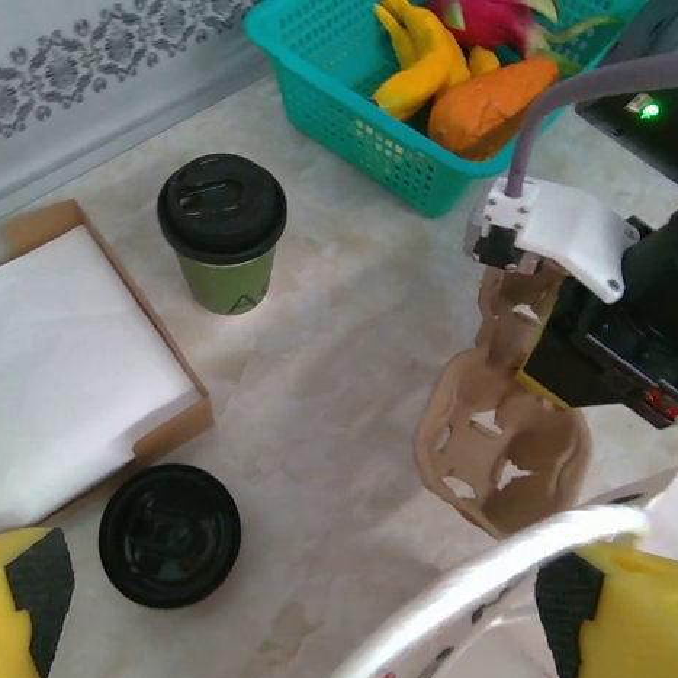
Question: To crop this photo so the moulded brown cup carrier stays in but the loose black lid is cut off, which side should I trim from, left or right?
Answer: left

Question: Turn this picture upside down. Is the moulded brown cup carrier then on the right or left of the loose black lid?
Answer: left

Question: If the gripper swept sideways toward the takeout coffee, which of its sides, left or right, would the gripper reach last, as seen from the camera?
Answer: left

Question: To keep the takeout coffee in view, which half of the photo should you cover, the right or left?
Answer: right

